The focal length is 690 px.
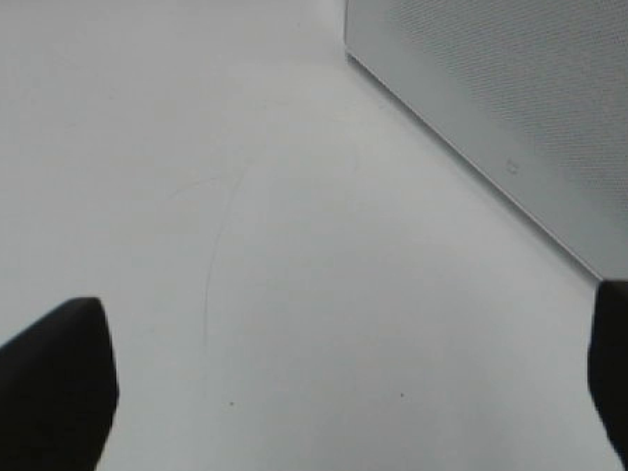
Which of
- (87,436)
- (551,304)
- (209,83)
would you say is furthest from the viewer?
(209,83)

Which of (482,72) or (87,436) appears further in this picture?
(482,72)

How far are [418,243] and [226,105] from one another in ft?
0.587

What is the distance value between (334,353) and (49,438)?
0.287m

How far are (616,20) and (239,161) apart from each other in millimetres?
255

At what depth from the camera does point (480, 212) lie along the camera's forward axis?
44.2cm

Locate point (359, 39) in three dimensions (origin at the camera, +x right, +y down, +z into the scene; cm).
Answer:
(3.4, -14.6, 50.6)

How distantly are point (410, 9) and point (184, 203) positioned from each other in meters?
0.192

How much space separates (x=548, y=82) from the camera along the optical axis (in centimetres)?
36.2

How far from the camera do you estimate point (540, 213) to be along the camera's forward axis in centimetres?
42.7

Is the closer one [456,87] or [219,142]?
[456,87]

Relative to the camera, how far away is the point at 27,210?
17.54 inches

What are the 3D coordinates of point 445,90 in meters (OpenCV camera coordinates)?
(0.086, -0.096, 0.446)

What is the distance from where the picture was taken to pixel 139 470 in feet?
1.146

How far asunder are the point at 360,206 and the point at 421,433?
149mm

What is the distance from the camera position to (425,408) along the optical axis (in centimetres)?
36.6

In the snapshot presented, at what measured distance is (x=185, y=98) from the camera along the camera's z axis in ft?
1.663

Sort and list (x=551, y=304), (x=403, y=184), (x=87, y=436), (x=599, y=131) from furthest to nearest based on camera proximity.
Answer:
(x=403, y=184)
(x=551, y=304)
(x=599, y=131)
(x=87, y=436)

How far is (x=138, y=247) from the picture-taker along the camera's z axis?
16.85 inches

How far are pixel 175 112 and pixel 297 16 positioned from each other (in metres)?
0.144

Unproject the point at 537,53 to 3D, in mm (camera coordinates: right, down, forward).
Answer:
(120, -97, 360)

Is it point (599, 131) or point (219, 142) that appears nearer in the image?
point (599, 131)

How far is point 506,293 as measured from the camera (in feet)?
1.333
